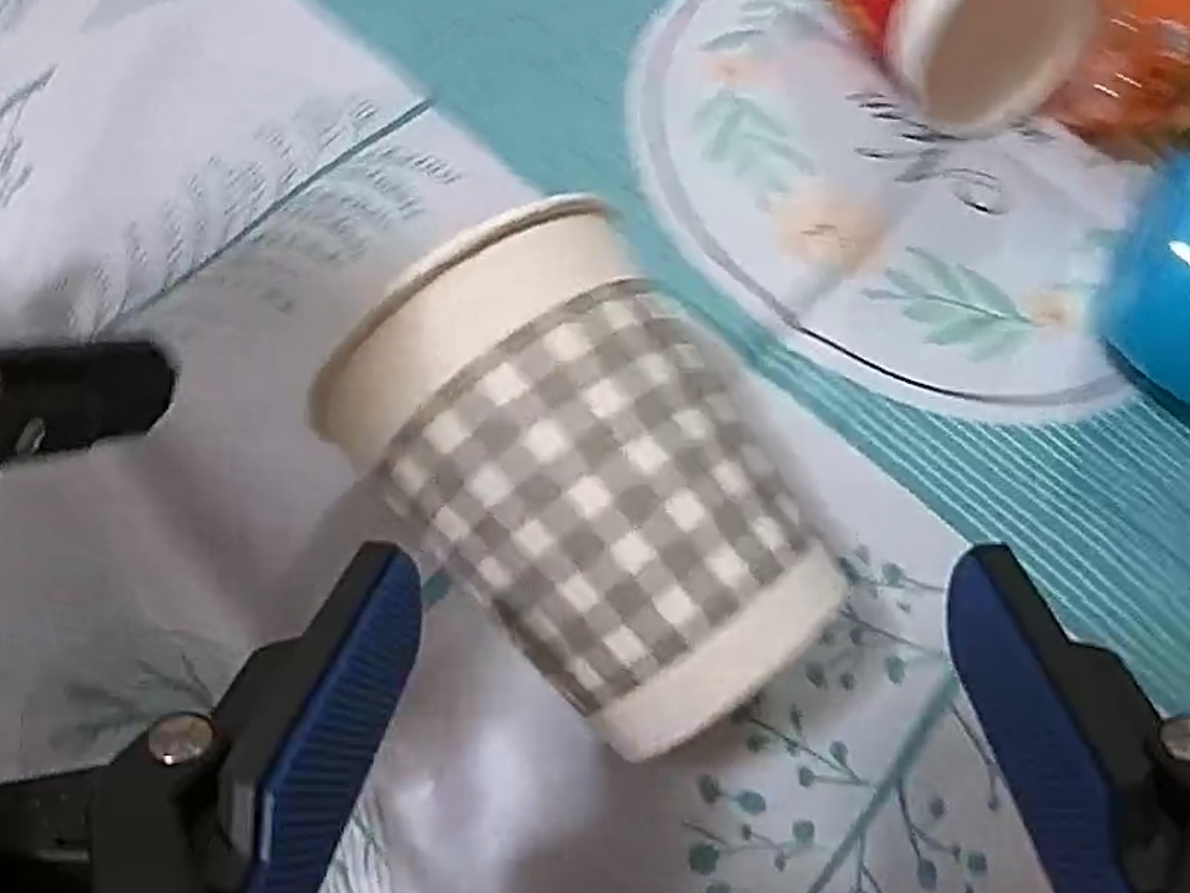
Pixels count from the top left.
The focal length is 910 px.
Q1. Which is safer from a crop that removes the top part of the photo, the grey-checked paper cup seen at x=561, y=443 or the red paper cup seen at x=963, y=3?
A1. the grey-checked paper cup

Q2. Would a robot that believes the red paper cup seen at x=963, y=3 is further left than the grey-checked paper cup seen at x=561, y=443 in this view be mistaken?
A2. yes

Q3. Printing this photo line by line beginning at the top, would the grey-checked paper cup seen at x=561, y=443 start printing later than the red paper cup seen at x=963, y=3?
A3. yes

Q4. After a horizontal mirror of the image, is the grey-checked paper cup seen at x=561, y=443 found to the right or left of the red paper cup seen at x=963, y=3?
A4. right

Q5. If a sensor reports each object's distance from the lens in meters, which reading would be higher, the grey-checked paper cup seen at x=561, y=443 or the red paper cup seen at x=963, y=3?
A5. the red paper cup

